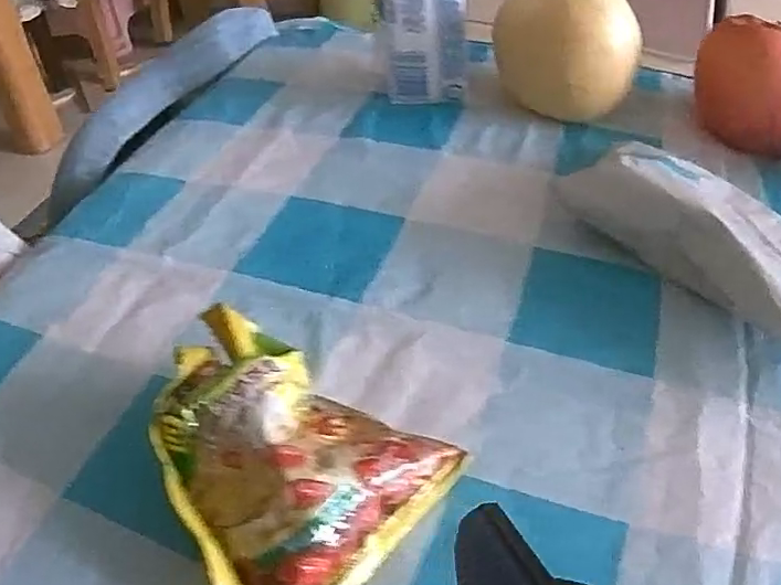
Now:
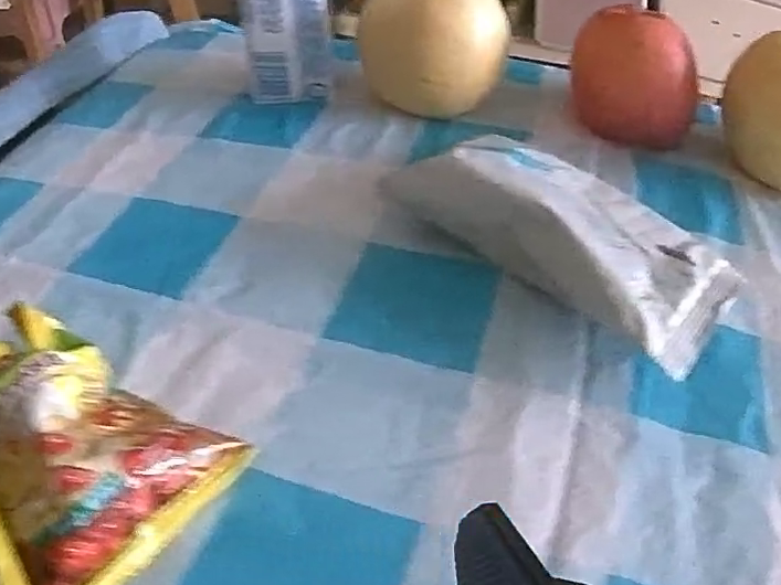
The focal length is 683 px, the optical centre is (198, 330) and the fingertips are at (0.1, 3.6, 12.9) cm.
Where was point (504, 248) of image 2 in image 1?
[668, 255]
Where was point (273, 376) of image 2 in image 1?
[471, 381]
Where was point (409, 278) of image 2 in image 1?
[579, 283]
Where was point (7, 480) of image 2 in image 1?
[219, 495]
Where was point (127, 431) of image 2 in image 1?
[349, 439]
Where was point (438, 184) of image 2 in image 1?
[605, 191]
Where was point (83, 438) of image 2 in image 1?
[310, 449]
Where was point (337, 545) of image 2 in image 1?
[554, 549]
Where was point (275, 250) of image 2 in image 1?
[447, 252]
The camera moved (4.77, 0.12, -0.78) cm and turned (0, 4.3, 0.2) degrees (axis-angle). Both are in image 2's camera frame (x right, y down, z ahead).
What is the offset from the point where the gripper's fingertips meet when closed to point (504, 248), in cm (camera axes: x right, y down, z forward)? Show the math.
Same point in image 1: (668, 255)
Lens distortion: too large to triangulate
Depth ≈ 22.9 cm
Right of the camera ≈ 11.1 cm
Down from the camera ≈ -3.0 cm
Offset = (right, down, depth) − fingertips = (11.1, -3.0, 22.9) − (0.1, 3.6, 12.9) = (11.0, -6.6, 10.0) cm
Is that point where the fingertips would close? no
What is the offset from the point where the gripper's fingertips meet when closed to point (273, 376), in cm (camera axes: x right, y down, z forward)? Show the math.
Same point in image 1: (471, 381)
Lens distortion: too large to triangulate
Depth ≈ 22.4 cm
Right of the camera = (x − centre x) × depth / focal length = (273 − 198) × 22.4 / 683 = 2.5 cm
Down from the camera = (y − centre y) × depth / focal length = (376 − 330) × 22.4 / 683 = 1.5 cm
Offset = (right, down, depth) − fingertips = (2.5, 1.5, 22.4) − (0.1, 3.6, 12.9) = (2.4, -2.1, 9.5) cm
Is that point where the fingertips would close? no
